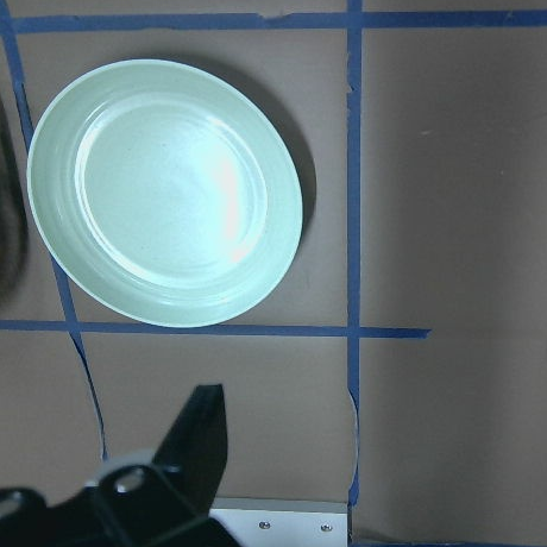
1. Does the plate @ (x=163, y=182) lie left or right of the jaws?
Left, I think.
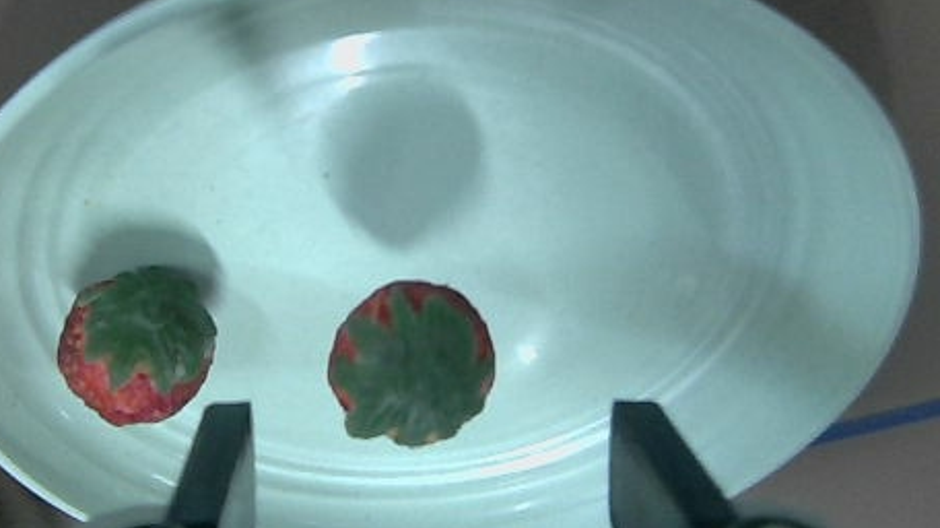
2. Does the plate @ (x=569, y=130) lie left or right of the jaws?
Right, I think.
